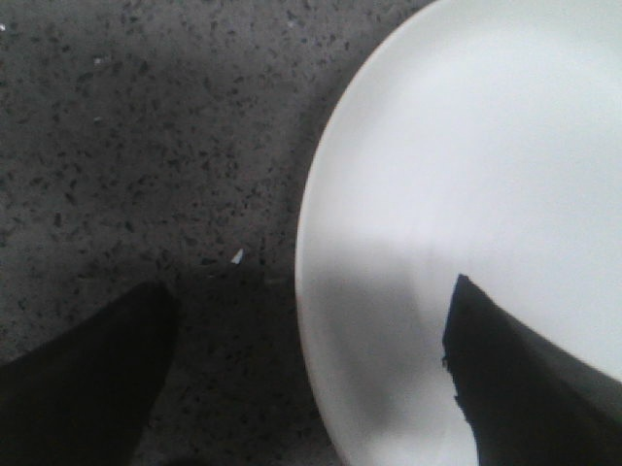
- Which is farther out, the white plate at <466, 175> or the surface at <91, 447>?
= white plate at <466, 175>
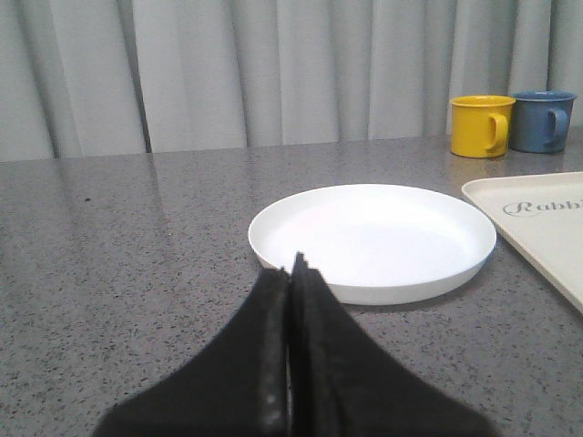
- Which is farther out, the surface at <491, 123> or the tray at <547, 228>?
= surface at <491, 123>
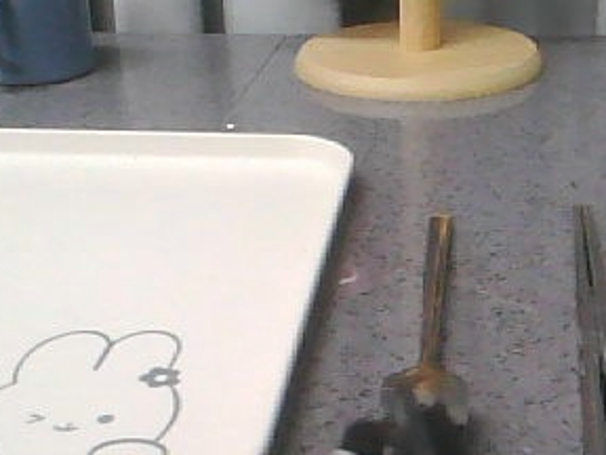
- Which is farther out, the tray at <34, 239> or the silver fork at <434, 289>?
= tray
